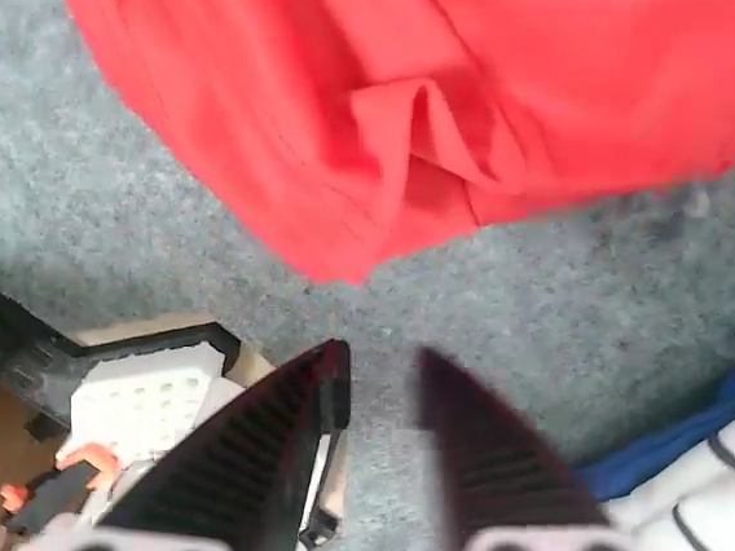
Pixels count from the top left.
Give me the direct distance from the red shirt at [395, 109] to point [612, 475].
Taking depth into account, the red shirt at [395, 109] and point [612, 475] are 16.2cm apart.
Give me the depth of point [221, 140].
From the lens, point [221, 140] is about 18.5cm away.
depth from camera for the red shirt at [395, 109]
Along the camera's viewing axis, the red shirt at [395, 109] is 14.9cm out.
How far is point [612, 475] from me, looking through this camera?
Point [612, 475] appears at a camera distance of 22.0cm.
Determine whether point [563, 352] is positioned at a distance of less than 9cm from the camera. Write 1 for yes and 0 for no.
0
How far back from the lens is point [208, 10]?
Looking through the camera, point [208, 10] is about 15.4cm away.
